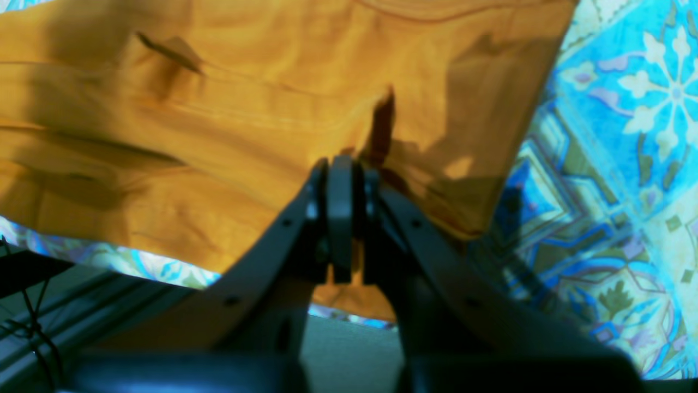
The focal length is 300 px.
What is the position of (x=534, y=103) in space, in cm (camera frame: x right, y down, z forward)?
(8.4, -4.2, 13.4)

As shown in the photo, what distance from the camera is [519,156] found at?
0.490ft

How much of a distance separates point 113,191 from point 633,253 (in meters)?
0.289

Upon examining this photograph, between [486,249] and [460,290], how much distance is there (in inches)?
4.50

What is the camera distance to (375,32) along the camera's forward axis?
0.141m

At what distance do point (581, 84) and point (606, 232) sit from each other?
0.245 ft

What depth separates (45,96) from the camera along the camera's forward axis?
16.5 centimetres

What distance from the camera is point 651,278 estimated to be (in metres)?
0.152

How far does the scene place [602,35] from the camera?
13.5cm

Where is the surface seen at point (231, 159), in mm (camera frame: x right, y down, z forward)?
(-57, -19, 145)

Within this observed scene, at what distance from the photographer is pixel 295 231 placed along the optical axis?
0.260ft

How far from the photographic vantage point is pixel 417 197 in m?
0.138

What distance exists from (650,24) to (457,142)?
0.333 feet

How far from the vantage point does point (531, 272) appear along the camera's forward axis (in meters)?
0.161

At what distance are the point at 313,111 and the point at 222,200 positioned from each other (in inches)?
2.63

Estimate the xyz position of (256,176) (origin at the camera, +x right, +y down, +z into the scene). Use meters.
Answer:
(-0.044, -0.010, 0.144)

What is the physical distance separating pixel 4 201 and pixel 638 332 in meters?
0.382

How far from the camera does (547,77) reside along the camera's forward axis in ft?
0.453
